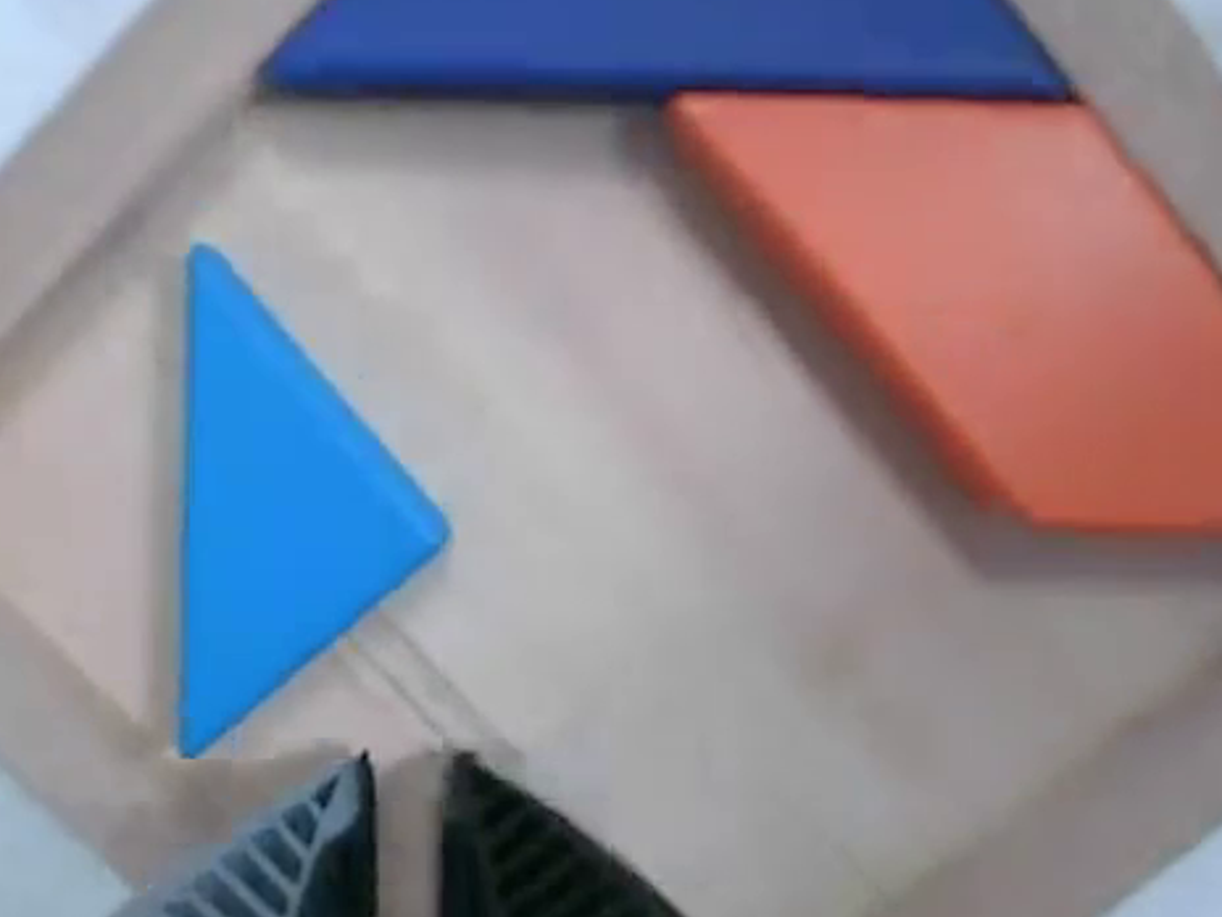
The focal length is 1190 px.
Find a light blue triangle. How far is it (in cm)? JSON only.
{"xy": [283, 499], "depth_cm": 11.1}
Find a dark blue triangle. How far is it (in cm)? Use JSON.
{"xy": [654, 22], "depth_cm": 9.8}
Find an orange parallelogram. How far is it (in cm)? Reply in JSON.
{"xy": [996, 304], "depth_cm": 10.2}
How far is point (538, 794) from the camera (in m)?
0.123
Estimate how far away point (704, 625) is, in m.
0.118
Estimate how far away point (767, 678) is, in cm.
11.9
